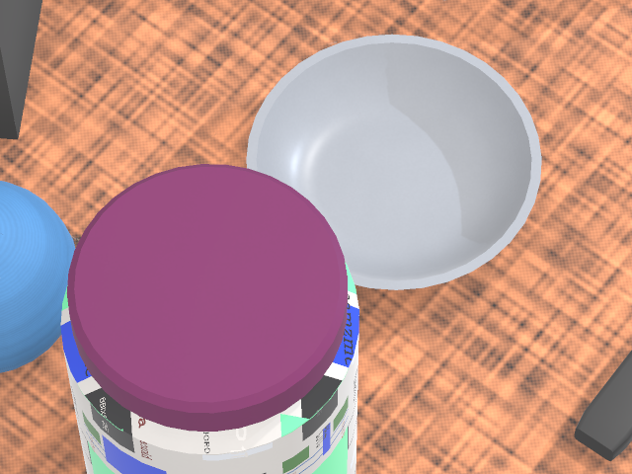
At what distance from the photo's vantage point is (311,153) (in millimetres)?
851

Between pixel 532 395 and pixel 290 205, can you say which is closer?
pixel 290 205

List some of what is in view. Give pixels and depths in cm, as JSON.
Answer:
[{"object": "jar", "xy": [212, 330], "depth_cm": 69.7}]

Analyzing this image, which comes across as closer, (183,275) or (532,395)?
(183,275)

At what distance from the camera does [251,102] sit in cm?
86.5

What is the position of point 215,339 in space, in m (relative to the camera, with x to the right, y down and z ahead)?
(-0.025, 0.025, 0.696)

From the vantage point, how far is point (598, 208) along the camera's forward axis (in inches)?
33.34

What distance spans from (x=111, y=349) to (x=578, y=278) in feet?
0.63

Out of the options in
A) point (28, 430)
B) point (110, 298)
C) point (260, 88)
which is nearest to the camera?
point (110, 298)

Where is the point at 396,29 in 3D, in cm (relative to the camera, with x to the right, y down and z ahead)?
(2.5, -6.5, 87.8)

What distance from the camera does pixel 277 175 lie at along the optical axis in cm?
84.1

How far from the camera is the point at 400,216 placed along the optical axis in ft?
2.76

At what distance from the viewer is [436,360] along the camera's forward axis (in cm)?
82.3

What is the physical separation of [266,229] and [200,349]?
37mm

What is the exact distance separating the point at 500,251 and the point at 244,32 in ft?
0.39

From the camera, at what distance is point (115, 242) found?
2.327 feet

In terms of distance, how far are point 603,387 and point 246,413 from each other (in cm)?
15.4

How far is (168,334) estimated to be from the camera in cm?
69.7
